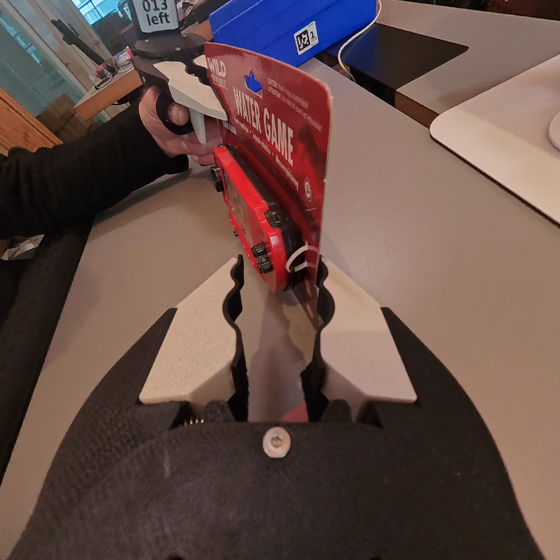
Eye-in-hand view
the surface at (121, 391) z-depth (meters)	0.062
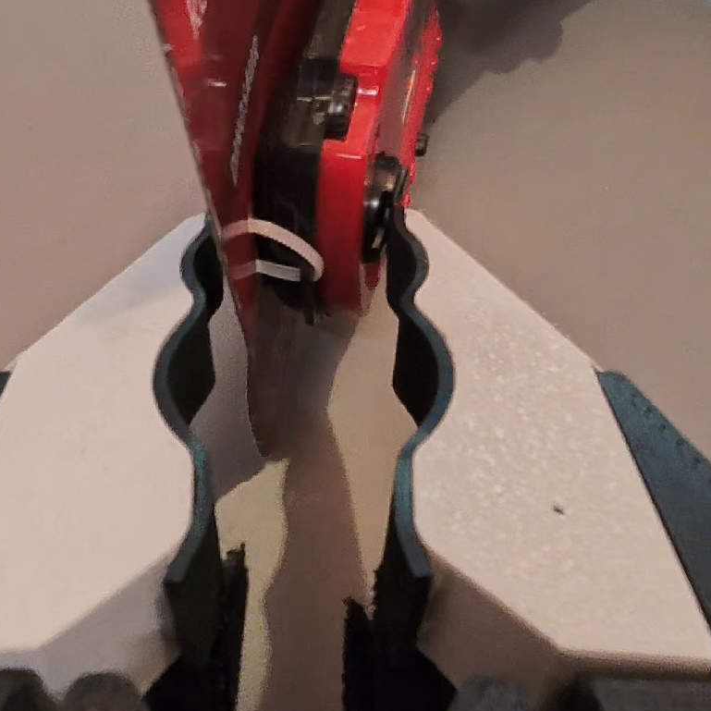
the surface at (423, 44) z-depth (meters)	0.174
